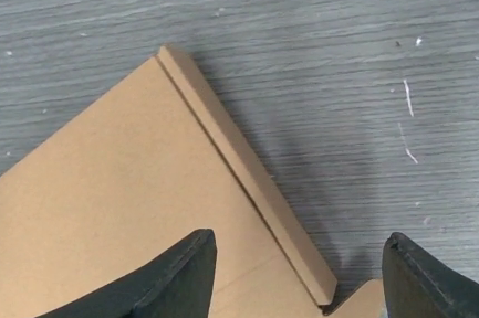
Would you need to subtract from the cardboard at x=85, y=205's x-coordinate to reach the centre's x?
No.
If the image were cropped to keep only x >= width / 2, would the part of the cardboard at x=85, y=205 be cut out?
Yes.
